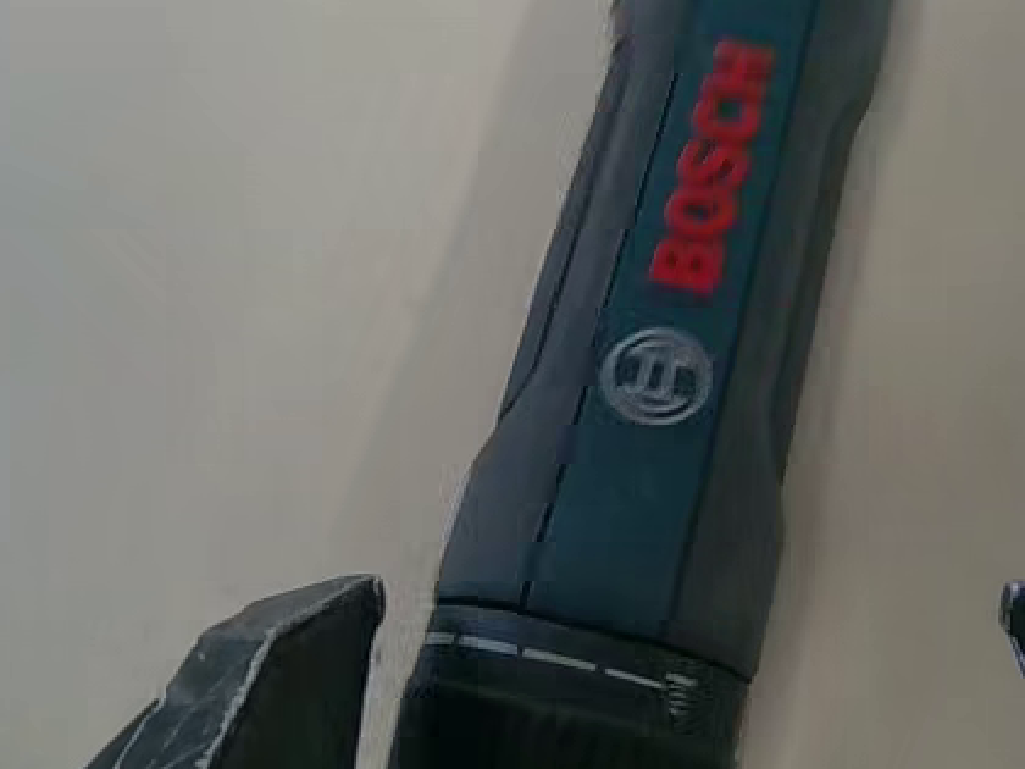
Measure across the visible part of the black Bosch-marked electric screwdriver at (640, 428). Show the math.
True size: about 3.1 cm
Edge pixels: (506, 398), (785, 461)
Size in the image = sqrt((785 - 506)^2 + (461 - 398)^2) = 286 px
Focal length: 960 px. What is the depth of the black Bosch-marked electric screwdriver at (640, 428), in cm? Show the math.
Distance = focal length * true size / size in the image = 960 * 3.1 / 286 = 10.4 cm
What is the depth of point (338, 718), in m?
0.090
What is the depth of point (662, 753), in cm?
9.9
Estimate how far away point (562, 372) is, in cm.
10.6
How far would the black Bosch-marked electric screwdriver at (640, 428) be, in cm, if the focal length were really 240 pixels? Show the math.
Distance = focal length * true size / size in the image = 240 * 3.1 / 286 = 2.6 cm
